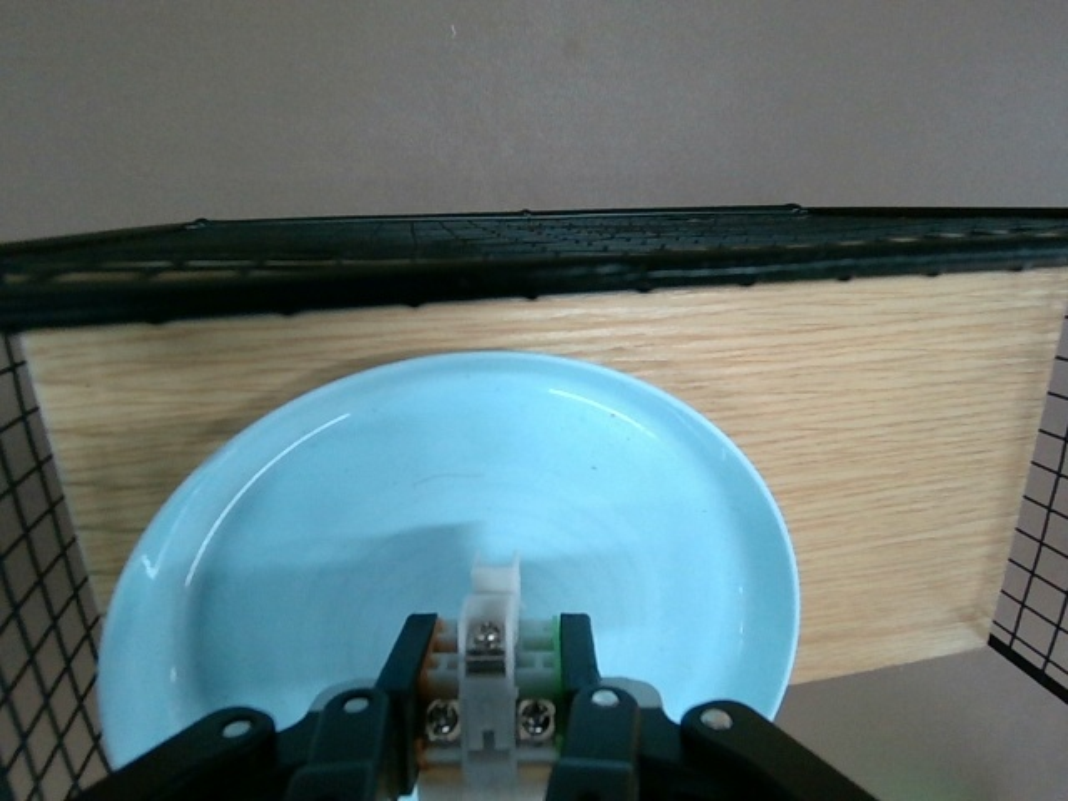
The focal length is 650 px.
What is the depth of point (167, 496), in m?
0.159
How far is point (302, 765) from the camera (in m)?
0.104
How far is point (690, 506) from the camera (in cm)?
18.1
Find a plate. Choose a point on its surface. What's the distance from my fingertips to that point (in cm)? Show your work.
Where the fingertips would meet: pixel (498, 652), depth ≈ 16.4 cm
Plate: pixel (342, 518), depth ≈ 16.6 cm
Ahead = object depth - fingertip depth = 16.6 - 16.4 = 0.2 cm
Right of the fingertips ≈ -4.0 cm
Down from the fingertips ≈ -3.4 cm
Total distance = sqrt(ahead^2 + right^2 + down^2) = sqrt(0.2^2 + (-4.0)^2 + (-3.4)^2) = 5.3 cm
